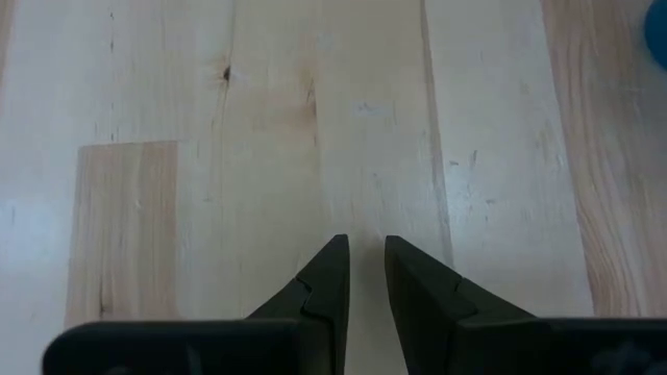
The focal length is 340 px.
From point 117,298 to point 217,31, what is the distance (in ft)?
0.345

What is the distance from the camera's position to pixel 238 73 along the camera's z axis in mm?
129

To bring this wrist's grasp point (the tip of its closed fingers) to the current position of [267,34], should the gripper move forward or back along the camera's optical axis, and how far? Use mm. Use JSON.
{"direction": "forward", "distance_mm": 22}

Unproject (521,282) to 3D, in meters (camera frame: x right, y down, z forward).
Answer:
(0.062, 0.031, 0.111)

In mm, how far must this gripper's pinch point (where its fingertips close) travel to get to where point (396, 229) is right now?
14

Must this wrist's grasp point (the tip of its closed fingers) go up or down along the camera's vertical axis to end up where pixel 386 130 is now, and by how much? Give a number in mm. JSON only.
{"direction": "up", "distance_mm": 40}

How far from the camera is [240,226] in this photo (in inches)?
4.68

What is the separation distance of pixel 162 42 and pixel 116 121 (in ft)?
0.118

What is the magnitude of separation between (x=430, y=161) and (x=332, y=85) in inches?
1.80

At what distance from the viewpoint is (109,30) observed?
0.134 metres

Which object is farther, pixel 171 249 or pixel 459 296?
pixel 171 249

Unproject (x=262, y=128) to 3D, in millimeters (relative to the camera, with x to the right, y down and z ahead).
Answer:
(-26, -23, 125)

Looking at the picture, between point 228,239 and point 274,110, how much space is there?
0.162 ft

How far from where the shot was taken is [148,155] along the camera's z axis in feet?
0.409

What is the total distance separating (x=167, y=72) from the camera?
5.13 inches

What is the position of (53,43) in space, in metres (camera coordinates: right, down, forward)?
(-0.112, -0.059, 0.134)

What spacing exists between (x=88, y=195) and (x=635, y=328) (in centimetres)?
15.1

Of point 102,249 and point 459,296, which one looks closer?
point 459,296

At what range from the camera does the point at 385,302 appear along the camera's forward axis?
0.369 feet

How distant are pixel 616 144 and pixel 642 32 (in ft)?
0.149

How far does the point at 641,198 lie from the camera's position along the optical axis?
0.115 metres

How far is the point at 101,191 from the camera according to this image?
123 millimetres

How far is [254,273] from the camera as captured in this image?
4.56 inches

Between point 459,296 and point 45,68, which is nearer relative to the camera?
point 459,296

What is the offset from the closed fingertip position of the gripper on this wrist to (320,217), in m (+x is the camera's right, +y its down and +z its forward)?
(-0.015, -0.009, 0.009)
